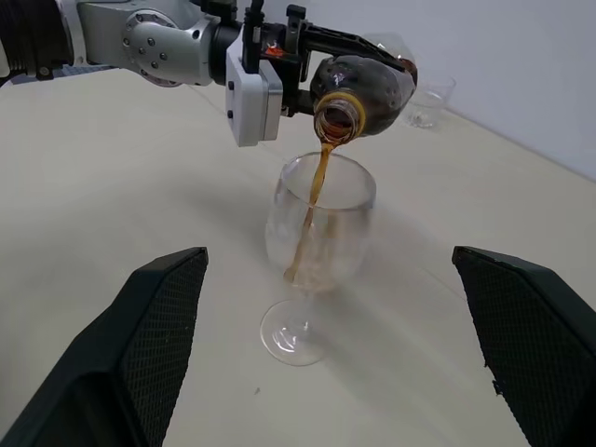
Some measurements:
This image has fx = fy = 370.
(1) If you measured straight from the drink near column 317, row 191 to pixel column 343, row 56 with a ruler, what would you get?
Solution: Somewhere around 3.4 inches.
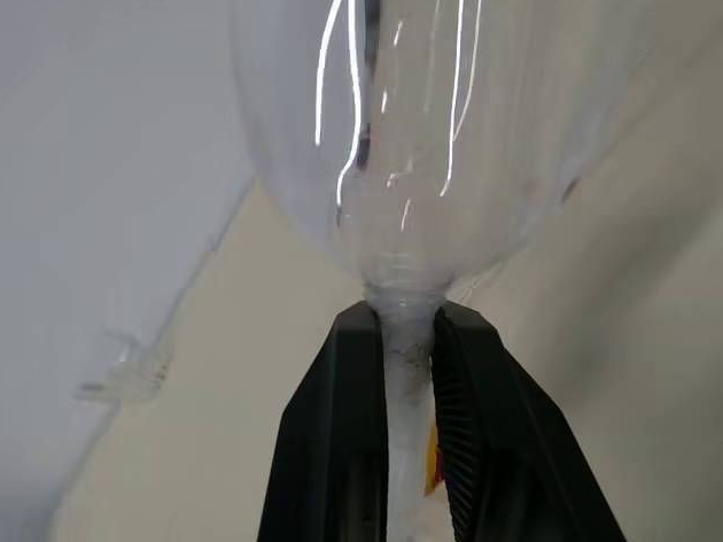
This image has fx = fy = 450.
(2) If you measured straight from pixel column 518, row 397 to pixel column 187, row 268 with a ruler, what would you get?
Solution: Somewhere around 22.1 inches.
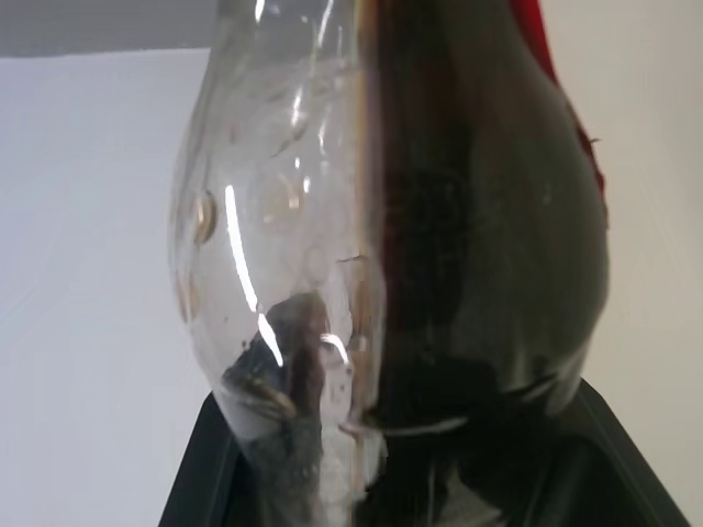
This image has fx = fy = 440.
(3) If you measured straight from pixel column 580, row 423 to pixel column 597, row 399 with a ruler, what would you get?
Solution: Somewhere around 0.5 inches.
